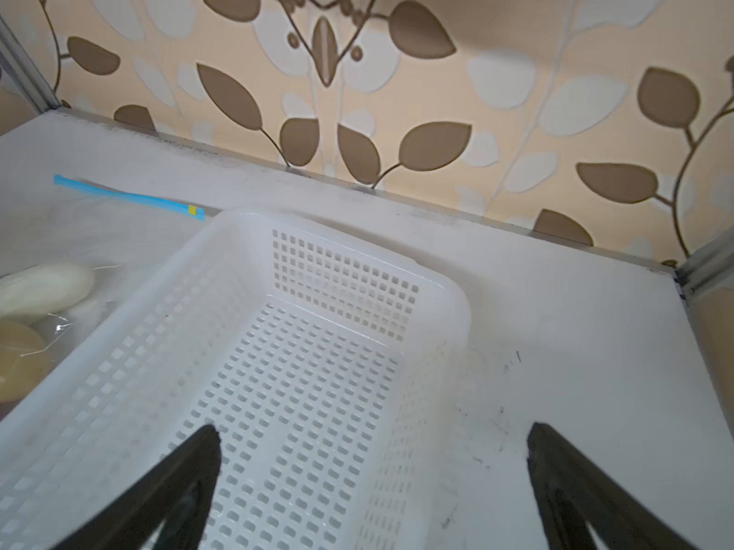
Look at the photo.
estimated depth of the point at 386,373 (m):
0.33
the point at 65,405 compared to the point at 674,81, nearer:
point at 65,405
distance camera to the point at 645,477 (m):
0.29
